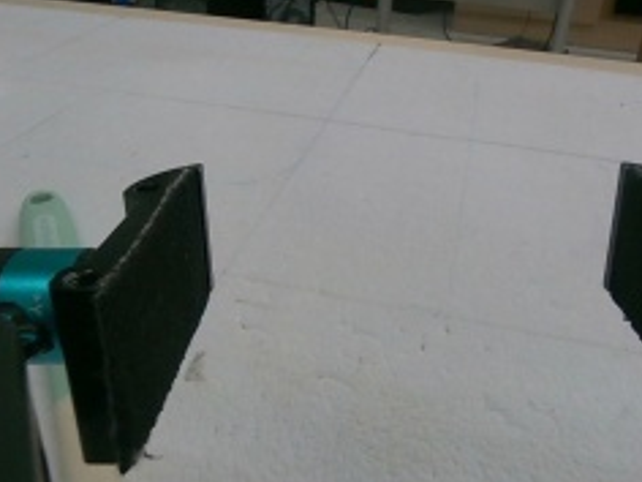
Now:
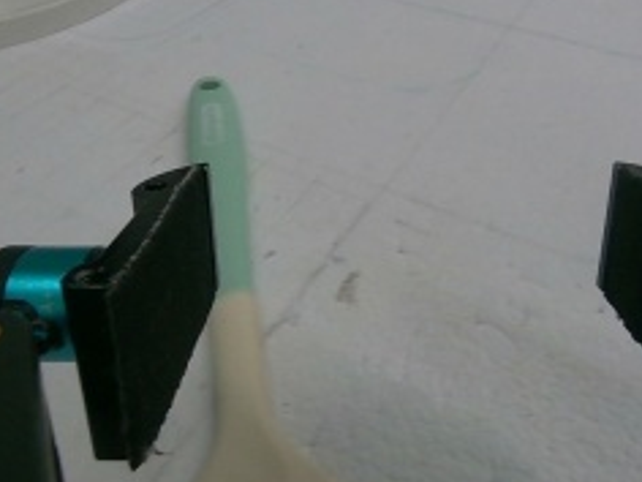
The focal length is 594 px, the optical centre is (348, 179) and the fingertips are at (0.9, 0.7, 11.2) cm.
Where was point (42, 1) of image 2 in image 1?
out of view
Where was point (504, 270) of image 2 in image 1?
[338, 328]
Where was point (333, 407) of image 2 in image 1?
[189, 480]
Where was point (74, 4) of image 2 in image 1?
out of view
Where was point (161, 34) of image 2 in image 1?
out of view
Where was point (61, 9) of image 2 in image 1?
out of view
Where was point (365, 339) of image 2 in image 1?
[216, 410]
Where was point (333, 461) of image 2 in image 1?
out of view
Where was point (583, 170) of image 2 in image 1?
[399, 232]
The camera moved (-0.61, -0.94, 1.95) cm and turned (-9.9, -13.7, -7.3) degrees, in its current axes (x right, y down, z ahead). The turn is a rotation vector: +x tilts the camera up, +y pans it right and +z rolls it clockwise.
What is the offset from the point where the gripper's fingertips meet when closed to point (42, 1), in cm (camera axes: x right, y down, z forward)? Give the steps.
Same point in image 1: out of view, so can't triangulate
Depth ≈ 27.2 cm
Right of the camera ≈ -14.2 cm
Down from the camera ≈ -8.2 cm
From the fingertips = (right, down, depth) - fingertips = (-14.2, -8.2, 27.2) - (0.9, 0.7, 11.2) = (-15.1, -8.9, 16.0) cm
Between the fingers? no
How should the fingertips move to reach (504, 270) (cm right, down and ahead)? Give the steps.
Same point in image 1: (338, 328)
Lens distortion: small
Without the rotation = (338, 328) rotated by (9.9, 13.7, 7.3) degrees = (468, 231)
Shift in y = 231 - 270 = -39 px
Pixels from centre = 231 - 179 = 52 px
Depth = (focal length · move down - pixels from centre · move ahead) / shift = (594 · (-0.94) - 52 · 1.95) / (-39) = (-558.36 - 101.4) / (-39) = -659.76 / (-39) = 16.9 cm
Right of the camera = (x - centre x) · depth / focal length = (504 - 348) · 16.9 / 594 = 4.4 cm
Down from the camera = (y - centre y) · depth / focal length = (270 - 179) · 16.9 / 594 = 2.6 cm
From the fingertips = (right, down, depth) - fingertips = (4.4, 2.6, 16.9) - (0.9, 0.7, 11.2) = (3.5, 1.9, 5.7) cm
Between the fingers? no
